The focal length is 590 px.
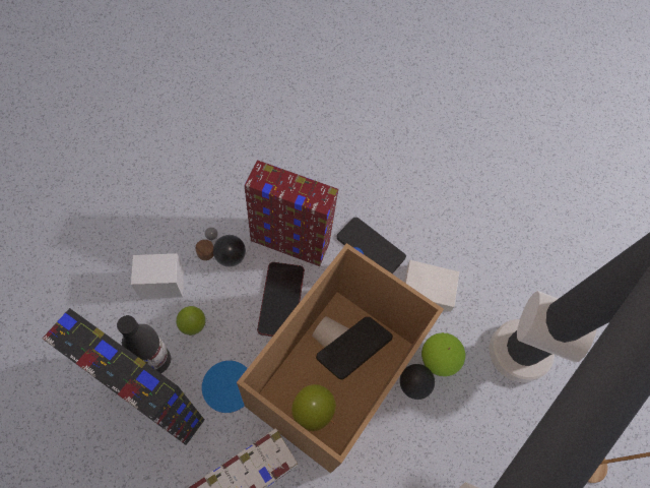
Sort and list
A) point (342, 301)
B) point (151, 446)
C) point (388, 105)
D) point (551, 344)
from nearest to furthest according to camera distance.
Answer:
1. point (551, 344)
2. point (151, 446)
3. point (342, 301)
4. point (388, 105)

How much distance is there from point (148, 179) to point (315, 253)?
1.381ft

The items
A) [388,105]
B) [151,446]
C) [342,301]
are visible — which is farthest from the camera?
[388,105]

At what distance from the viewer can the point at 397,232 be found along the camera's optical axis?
4.216ft

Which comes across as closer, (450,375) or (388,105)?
(450,375)

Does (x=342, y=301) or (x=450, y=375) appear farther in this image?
(x=342, y=301)

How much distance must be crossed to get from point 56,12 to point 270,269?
35.24 inches

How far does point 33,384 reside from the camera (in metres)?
1.099

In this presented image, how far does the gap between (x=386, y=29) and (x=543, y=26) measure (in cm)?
43.0

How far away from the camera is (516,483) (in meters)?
0.626

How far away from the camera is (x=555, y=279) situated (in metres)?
1.262

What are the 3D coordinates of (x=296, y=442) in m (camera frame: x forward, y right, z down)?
(1.036, -0.051, 0.351)

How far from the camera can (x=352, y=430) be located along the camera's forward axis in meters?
1.099

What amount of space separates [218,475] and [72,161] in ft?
2.494

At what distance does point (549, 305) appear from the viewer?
98.7 cm

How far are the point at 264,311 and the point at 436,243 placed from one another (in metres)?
0.402

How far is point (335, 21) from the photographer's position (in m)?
1.534

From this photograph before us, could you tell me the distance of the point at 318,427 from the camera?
1043 mm

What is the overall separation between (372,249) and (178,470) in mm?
573

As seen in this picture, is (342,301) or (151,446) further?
(342,301)

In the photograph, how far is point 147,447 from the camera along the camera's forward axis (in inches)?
41.97

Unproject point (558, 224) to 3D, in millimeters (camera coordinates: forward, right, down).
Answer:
(1320, 525, -45)

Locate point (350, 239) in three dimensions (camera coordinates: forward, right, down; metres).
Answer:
(1.261, 0.056, -0.010)
